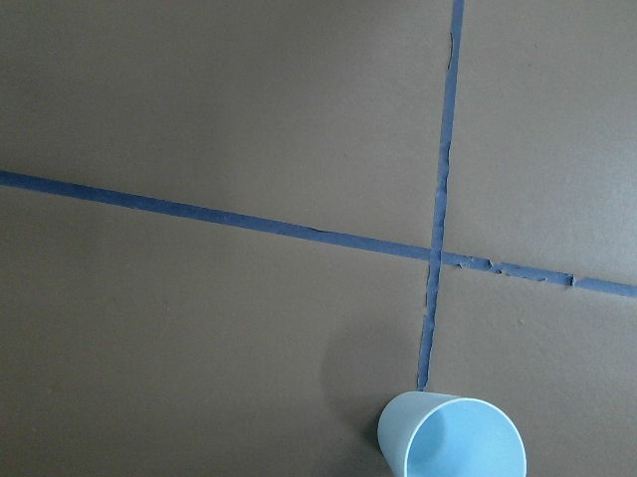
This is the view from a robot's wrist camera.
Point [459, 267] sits 37.0 cm from the camera.
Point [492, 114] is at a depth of 39.4 cm.
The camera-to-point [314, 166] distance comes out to 35.8 cm.
